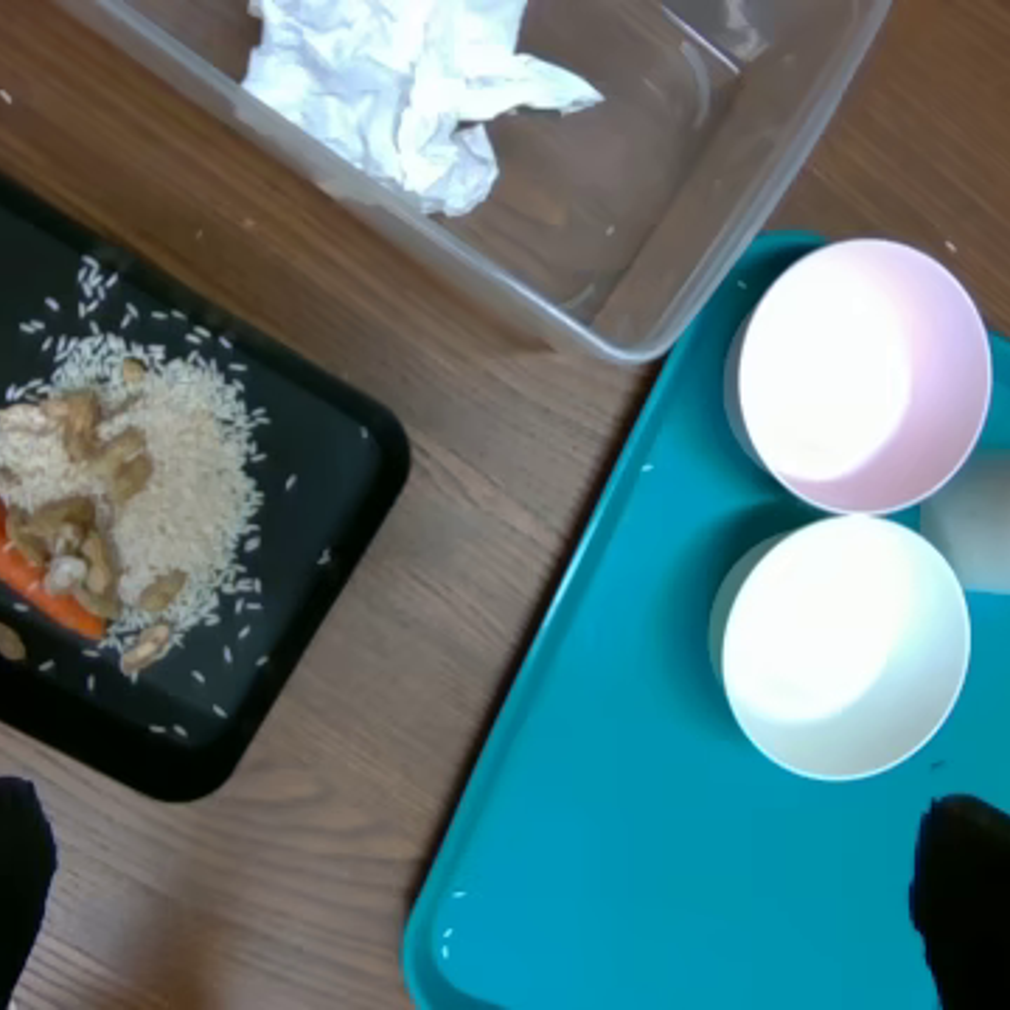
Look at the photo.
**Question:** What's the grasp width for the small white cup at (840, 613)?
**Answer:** Best guess: 115 millimeters.

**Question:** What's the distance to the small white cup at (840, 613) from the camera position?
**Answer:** 442 millimeters from the camera.

